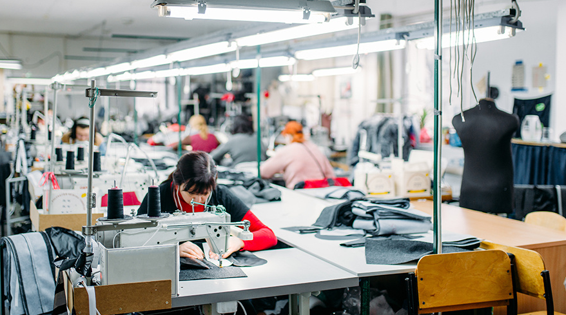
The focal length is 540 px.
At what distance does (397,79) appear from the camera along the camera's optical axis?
7379 millimetres

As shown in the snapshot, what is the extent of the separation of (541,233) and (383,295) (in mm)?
943

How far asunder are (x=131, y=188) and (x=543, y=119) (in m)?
3.89

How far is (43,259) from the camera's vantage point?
219 cm

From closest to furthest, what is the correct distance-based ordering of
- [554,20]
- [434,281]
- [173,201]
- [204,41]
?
[434,281], [173,201], [204,41], [554,20]

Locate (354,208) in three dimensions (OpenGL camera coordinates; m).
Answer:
(0.38, -0.27, -2.89)

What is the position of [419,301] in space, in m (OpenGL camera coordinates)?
(0.50, -0.52, -1.99)

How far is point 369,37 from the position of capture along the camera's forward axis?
3108mm

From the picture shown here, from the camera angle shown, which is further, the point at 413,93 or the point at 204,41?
the point at 413,93

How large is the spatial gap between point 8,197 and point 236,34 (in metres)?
2.33

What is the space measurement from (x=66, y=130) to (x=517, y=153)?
5.10 metres

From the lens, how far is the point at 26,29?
10194 millimetres

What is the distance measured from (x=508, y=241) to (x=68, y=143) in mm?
4152

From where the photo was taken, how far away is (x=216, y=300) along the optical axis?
1.83 metres

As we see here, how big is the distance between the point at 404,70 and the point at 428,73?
0.35 metres

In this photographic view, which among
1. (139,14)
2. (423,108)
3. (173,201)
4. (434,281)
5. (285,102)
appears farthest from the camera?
(285,102)

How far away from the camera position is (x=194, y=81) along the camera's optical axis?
38.5 ft

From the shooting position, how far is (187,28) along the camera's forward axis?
1000 cm

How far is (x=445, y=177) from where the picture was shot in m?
6.12

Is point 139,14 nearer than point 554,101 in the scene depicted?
No

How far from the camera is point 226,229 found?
81.0 inches

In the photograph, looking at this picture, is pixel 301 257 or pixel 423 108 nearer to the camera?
pixel 301 257

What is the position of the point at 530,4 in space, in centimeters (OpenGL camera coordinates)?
(233, 144, -510)
